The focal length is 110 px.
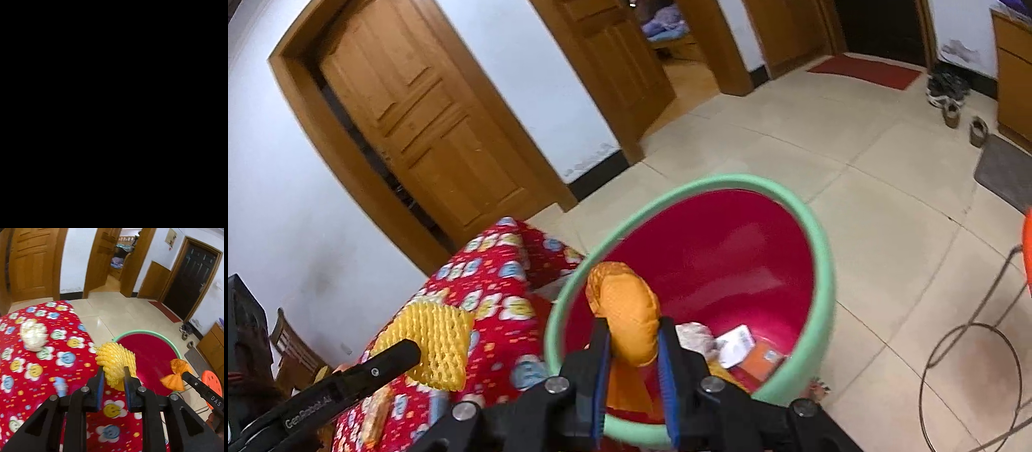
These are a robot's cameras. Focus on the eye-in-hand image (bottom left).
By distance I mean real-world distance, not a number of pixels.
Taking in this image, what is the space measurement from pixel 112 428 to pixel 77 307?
140.9cm

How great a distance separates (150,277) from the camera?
176.6 cm

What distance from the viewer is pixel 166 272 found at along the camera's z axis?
177.4 cm

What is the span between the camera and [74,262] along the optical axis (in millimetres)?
1008

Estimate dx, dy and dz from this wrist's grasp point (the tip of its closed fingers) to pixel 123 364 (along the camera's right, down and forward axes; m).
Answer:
(0.010, -0.009, -0.008)

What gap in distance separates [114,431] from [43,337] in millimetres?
218

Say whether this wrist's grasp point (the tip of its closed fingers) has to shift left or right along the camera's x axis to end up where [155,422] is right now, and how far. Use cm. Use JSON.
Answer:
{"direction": "right", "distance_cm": 2.1}

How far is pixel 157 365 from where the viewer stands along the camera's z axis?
0.387m

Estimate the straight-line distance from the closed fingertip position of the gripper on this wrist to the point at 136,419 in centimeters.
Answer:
10.6

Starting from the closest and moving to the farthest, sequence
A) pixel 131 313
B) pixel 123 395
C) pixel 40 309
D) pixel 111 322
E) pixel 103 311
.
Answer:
pixel 123 395, pixel 40 309, pixel 111 322, pixel 103 311, pixel 131 313

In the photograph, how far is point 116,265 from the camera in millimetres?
2864

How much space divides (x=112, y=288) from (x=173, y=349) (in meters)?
2.197

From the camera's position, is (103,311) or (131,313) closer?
(103,311)

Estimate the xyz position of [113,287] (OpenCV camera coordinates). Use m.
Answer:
(0.031, -1.206, 2.217)

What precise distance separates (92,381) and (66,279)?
4.810ft

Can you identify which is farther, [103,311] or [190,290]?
[190,290]

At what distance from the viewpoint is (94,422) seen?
0.126 metres

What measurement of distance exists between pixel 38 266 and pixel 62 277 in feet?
1.513

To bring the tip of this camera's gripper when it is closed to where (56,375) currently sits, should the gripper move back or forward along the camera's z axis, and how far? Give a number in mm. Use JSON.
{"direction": "forward", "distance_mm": 35}

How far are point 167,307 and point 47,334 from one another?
2725 mm

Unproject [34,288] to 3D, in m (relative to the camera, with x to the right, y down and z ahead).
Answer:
(-1.149, -0.771, 1.126)

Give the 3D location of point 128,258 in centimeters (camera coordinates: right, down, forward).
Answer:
(44.7, -229.3, 231.3)

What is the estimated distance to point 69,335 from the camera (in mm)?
239

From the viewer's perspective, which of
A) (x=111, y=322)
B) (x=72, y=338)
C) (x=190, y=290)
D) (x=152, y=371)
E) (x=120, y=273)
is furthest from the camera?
(x=120, y=273)

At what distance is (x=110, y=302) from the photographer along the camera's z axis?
161.6 centimetres

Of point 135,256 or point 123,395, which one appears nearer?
point 123,395

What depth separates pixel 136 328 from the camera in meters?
1.302
